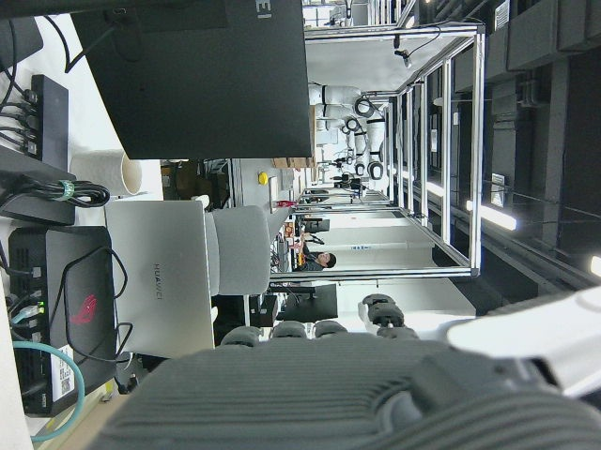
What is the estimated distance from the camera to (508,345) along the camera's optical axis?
0.10 m

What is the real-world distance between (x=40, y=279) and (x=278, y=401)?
0.66 metres

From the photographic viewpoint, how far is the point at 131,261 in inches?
32.29

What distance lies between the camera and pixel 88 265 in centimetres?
72.9

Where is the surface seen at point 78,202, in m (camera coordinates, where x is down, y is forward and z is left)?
(-0.039, 0.653, 0.335)

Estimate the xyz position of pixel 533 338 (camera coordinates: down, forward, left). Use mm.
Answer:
(27, 107, -57)

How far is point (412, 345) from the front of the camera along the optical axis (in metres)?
0.10

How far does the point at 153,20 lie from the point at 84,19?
0.12m

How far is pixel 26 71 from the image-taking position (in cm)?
64.7

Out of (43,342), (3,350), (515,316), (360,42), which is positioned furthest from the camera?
(360,42)

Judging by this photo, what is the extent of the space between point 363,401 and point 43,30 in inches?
31.76

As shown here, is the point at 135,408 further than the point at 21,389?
No

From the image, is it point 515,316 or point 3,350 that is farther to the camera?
point 3,350

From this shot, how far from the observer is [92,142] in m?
0.79

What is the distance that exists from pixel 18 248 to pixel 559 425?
2.322ft

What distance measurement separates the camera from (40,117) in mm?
649

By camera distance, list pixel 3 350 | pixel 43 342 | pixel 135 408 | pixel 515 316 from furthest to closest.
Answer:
pixel 43 342
pixel 3 350
pixel 515 316
pixel 135 408

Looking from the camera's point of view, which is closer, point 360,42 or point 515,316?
point 515,316

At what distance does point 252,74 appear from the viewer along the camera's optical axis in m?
0.65

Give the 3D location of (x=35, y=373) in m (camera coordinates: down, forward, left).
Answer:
(0.198, 0.589, 0.362)

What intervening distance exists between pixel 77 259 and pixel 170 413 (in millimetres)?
703

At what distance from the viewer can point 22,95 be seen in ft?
2.07

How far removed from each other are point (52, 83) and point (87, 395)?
498 millimetres
